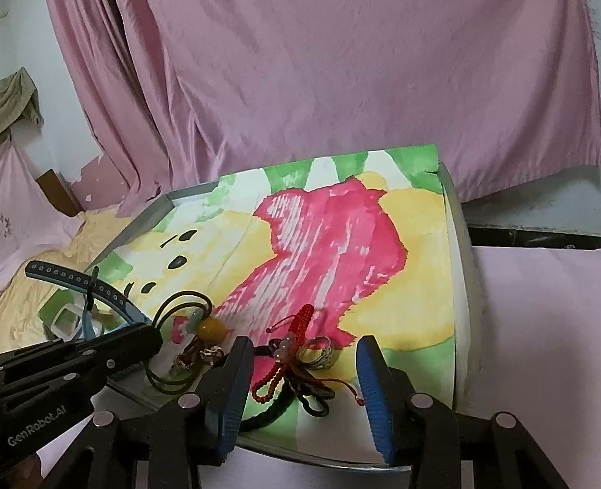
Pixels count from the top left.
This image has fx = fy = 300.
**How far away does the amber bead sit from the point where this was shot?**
Approx. 179mm

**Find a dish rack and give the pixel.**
No dish rack visible

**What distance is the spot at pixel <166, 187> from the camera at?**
Approx. 1411mm

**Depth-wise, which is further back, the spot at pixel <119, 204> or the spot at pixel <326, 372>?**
The spot at pixel <119, 204>

